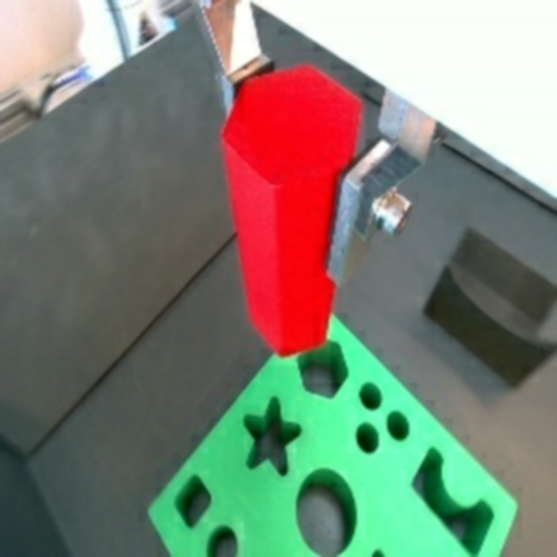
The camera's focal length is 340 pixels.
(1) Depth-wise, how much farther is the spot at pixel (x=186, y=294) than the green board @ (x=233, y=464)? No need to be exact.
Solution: 140 millimetres
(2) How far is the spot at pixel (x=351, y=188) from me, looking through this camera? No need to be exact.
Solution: 110 millimetres
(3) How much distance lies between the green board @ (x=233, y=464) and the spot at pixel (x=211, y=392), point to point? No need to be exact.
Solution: 93 millimetres
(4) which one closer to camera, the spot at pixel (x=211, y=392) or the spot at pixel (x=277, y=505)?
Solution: the spot at pixel (x=277, y=505)
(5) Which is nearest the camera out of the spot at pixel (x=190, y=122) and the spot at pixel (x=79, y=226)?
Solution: the spot at pixel (x=79, y=226)
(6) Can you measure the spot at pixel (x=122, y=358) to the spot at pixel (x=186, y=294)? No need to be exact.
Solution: 96 millimetres
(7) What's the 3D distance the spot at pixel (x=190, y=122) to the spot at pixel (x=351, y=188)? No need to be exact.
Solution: 367 millimetres
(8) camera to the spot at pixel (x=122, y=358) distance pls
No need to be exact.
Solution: 414 millimetres
